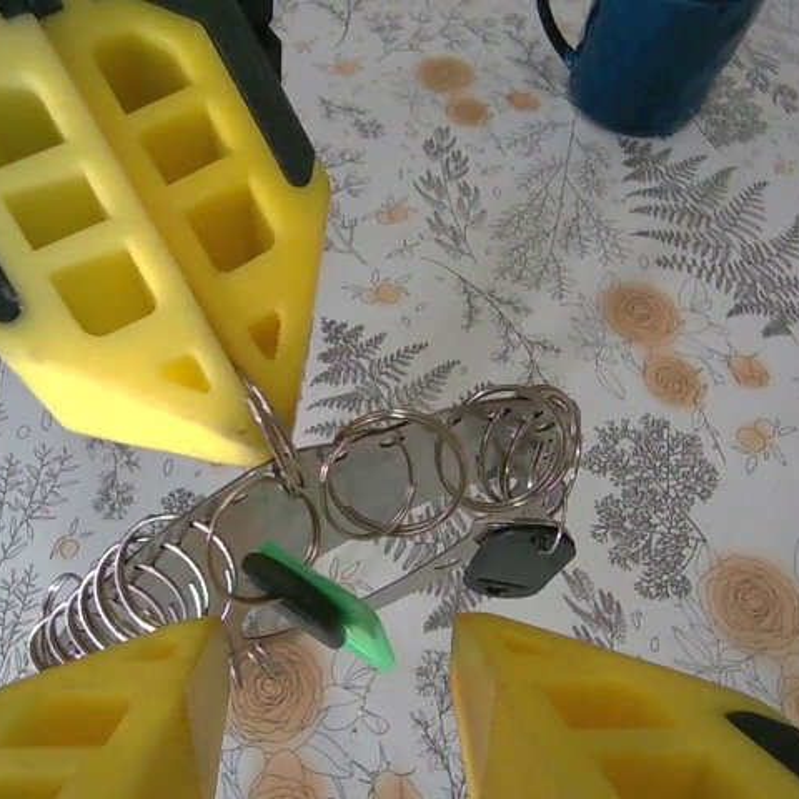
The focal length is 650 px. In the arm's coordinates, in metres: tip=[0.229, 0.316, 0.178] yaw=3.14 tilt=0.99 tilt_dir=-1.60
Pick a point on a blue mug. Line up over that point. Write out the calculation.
Blue mug: at (648, 59)
Spot straight below the gripper: (322, 737)
Offset right in the picture ≈ 0.182 m
Offset up in the picture ≈ 0.325 m
Picture right, in the arm's axes = (cos(yaw), sin(yaw)) = (cos(3.14), sin(3.14)) = (-1.000, 0.002)
Picture up, in the arm's axes = (-sin(yaw), cos(yaw)) = (-0.002, -1.000)
Move = offset right · picture right + offset up · picture up = 0.182 · (-1.000, 0.002) + 0.325 · (-0.002, -1.000) = (-0.183, -0.325) m
Target = tip + move = (0.229, 0.316) + (-0.183, -0.325) = (0.046, -0.009) m
Length of the move = √((-0.183)² + (-0.325)²) = 0.373 m
Lined up before the move (within 0.02 m)? 0.373 ≥ 0.02, so no
